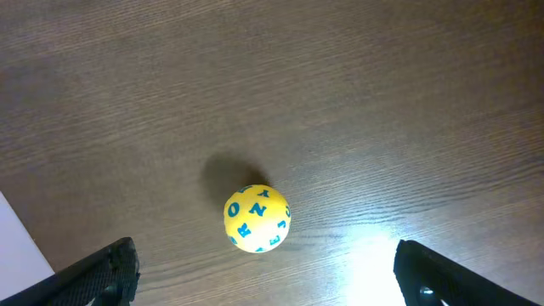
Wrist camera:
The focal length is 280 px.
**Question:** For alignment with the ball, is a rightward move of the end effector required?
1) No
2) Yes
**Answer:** 1

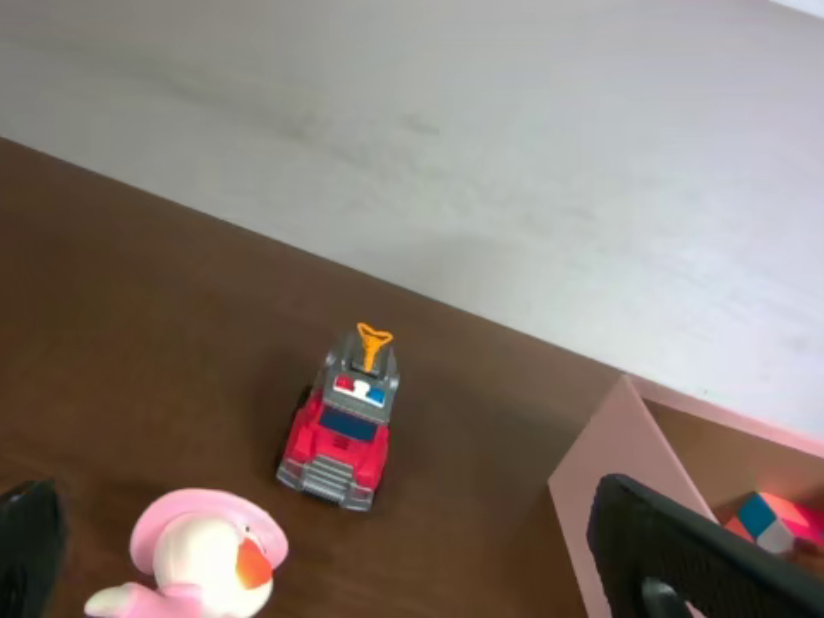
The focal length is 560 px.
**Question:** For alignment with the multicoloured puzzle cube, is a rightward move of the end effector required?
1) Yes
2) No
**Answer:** 1

